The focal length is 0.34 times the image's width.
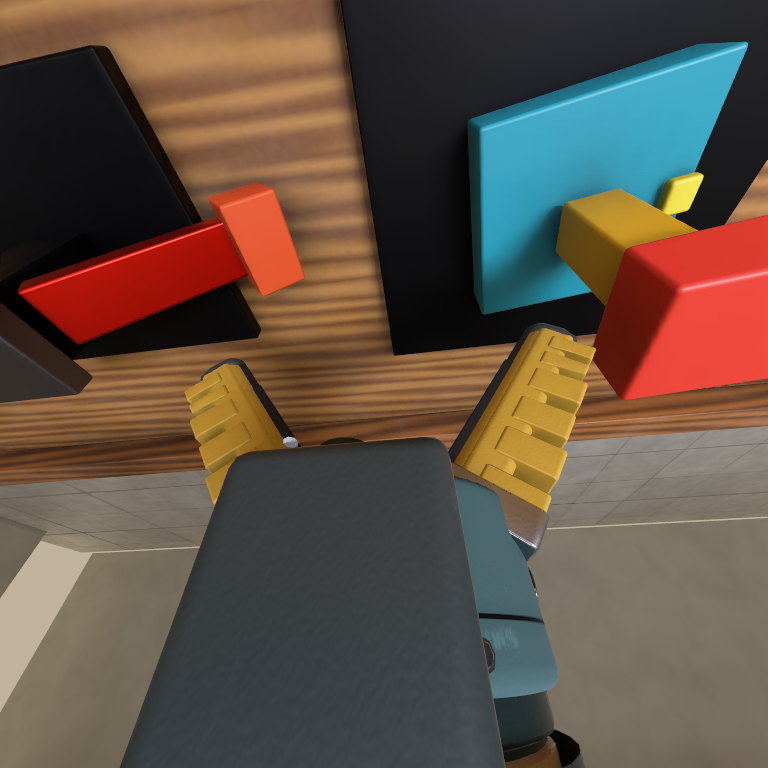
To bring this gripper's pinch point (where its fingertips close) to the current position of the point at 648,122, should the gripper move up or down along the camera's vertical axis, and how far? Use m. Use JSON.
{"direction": "up", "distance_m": 0.117}

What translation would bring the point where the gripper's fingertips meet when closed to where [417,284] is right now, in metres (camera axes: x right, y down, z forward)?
(0.027, -0.072, 0.105)

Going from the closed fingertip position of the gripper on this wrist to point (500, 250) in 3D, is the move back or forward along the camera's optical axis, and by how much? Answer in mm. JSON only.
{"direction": "forward", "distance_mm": 55}

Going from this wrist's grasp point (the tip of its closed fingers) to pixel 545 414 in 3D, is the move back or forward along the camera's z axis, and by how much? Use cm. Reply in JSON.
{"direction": "back", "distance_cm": 4.6}

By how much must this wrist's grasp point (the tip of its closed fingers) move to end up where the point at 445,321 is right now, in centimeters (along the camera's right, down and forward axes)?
(5.4, -4.8, 13.1)

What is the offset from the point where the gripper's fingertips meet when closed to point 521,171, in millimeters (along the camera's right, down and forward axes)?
(72, -104, 25)

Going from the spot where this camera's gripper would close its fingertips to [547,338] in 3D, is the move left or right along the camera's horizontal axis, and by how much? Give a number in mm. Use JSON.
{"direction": "right", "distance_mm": 58}

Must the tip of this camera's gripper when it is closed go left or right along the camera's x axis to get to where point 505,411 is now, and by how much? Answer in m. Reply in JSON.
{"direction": "right", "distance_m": 0.036}

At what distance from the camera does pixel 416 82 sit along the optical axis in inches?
6.00

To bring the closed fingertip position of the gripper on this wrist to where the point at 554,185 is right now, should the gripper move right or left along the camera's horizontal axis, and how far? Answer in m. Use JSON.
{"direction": "right", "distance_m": 0.092}

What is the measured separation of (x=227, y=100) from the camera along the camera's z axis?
0.547 ft

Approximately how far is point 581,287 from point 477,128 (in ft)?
0.40

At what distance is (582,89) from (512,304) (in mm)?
110

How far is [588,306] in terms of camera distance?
0.25 meters

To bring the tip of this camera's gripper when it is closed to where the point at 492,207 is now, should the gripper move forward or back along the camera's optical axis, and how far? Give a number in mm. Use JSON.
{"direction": "forward", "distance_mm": 37}

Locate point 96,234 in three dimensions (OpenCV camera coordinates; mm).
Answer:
(-198, -103, 205)

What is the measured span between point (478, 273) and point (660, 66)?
114 mm

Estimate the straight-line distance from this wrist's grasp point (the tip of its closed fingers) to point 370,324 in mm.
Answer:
158

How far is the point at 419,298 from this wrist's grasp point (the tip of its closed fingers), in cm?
13.4

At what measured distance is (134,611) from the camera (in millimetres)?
3268
